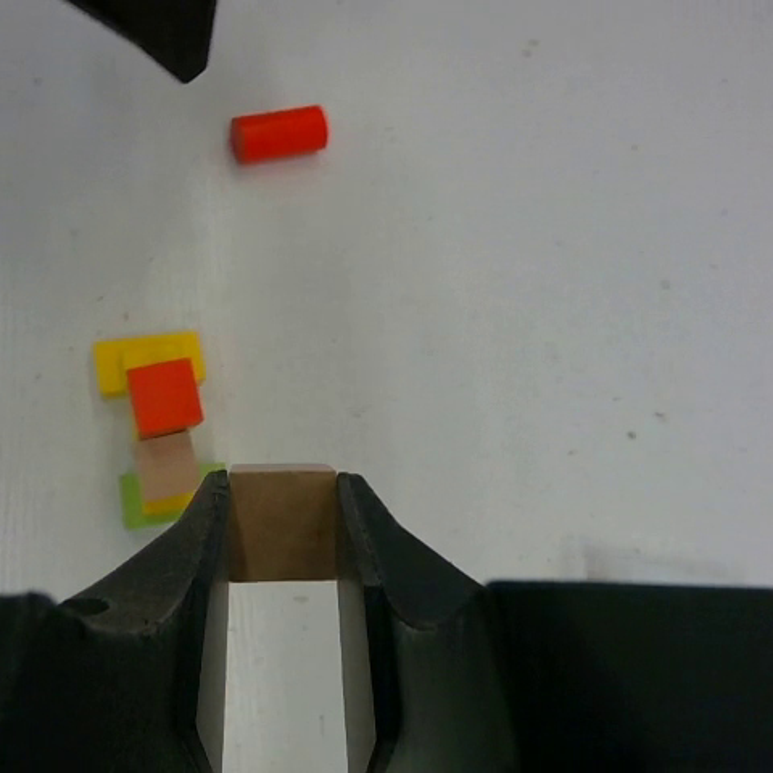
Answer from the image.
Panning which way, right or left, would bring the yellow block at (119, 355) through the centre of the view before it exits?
left
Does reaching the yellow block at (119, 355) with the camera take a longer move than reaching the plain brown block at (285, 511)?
yes
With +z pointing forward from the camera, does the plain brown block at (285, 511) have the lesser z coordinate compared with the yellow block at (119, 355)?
yes
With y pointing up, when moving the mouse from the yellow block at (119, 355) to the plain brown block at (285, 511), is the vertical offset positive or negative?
negative
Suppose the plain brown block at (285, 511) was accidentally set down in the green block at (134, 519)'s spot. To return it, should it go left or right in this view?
right
